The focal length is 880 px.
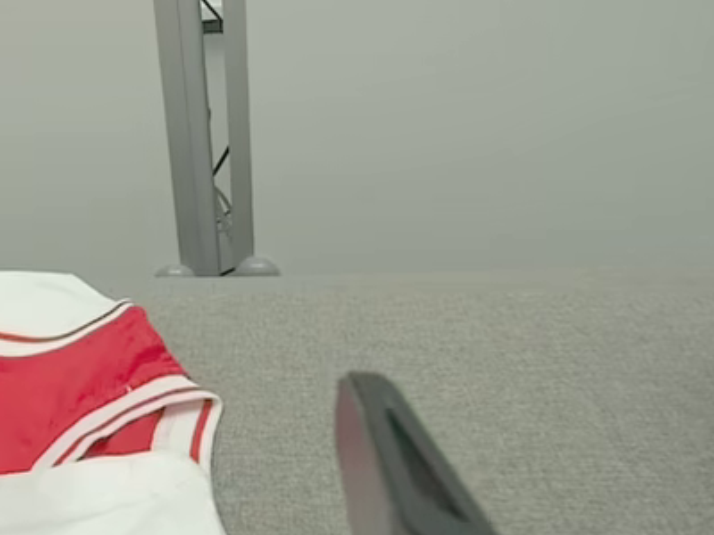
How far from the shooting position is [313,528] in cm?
27.6

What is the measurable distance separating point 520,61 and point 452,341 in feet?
1.288

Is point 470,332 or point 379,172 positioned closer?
point 470,332

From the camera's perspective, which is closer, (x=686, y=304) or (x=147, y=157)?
(x=686, y=304)

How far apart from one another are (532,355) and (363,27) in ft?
1.311

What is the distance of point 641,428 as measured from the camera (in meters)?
0.340

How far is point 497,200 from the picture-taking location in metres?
0.776

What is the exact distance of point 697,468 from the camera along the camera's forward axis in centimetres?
32.1

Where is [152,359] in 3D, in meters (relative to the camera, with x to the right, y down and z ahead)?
(-0.081, 0.036, 0.342)

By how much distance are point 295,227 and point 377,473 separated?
685mm

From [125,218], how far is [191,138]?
3.62 inches

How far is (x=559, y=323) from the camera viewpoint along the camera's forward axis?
41.4 centimetres

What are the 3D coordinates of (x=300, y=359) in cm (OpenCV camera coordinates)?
(-2.4, 3.8, 37.3)

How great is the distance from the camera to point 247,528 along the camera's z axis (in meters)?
0.274

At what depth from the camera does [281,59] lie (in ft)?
2.348

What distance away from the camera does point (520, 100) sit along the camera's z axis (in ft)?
2.433

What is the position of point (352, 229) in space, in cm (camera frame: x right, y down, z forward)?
(-0.7, -3.3, 78.0)

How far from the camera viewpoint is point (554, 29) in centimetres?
72.1

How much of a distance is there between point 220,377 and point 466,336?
110 mm

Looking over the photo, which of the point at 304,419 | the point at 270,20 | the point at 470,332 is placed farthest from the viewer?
the point at 270,20

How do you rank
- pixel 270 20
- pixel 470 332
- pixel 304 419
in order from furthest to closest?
pixel 270 20
pixel 470 332
pixel 304 419

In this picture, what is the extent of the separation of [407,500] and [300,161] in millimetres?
672
